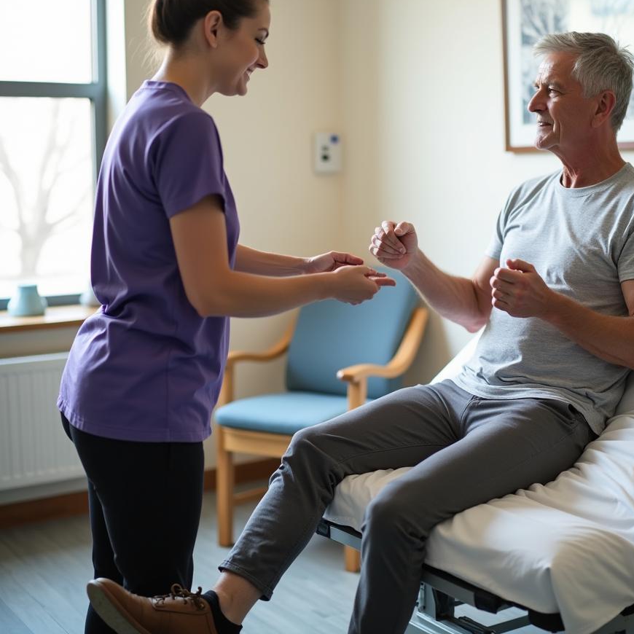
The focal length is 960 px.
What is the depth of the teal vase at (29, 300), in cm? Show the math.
Endpoints: (7, 305), (47, 305)
True size ≈ 14.5 cm
Size in pixels = 47 - 7 = 40 px
Depth = focal length * true size / size in pixels = 960 * 14.5 / 40 = 348.0 cm
